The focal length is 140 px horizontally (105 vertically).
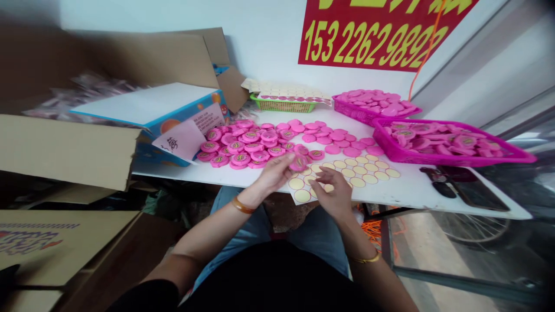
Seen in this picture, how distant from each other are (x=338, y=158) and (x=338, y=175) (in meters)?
0.150

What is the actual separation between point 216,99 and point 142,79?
28.1cm

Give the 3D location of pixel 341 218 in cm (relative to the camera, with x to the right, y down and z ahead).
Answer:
(12.9, 17.7, 28.7)

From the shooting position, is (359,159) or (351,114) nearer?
(359,159)

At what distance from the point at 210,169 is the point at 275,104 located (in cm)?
48.0

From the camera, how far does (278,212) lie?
0.957m

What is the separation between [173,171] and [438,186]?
71.7cm

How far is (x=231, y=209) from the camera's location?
0.692 ft

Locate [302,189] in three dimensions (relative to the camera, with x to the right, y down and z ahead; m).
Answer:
(0.055, 0.118, 0.348)

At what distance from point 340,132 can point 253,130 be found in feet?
1.101

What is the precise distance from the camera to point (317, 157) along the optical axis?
43.0cm

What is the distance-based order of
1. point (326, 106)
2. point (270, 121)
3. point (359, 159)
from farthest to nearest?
point (326, 106)
point (270, 121)
point (359, 159)

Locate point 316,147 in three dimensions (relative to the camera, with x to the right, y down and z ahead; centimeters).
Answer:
(12.4, -3.6, 47.9)

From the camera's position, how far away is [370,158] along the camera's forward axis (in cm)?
44.8

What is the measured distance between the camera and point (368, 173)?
1.322 ft

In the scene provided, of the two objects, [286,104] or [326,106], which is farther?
[326,106]

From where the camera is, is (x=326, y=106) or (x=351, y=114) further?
(x=326, y=106)

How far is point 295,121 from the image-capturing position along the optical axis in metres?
0.560

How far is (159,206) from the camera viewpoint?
825 mm

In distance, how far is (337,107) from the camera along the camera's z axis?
68.7cm

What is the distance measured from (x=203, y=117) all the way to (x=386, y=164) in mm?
589

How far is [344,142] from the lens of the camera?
1.620ft

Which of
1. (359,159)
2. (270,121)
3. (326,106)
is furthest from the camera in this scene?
(326,106)
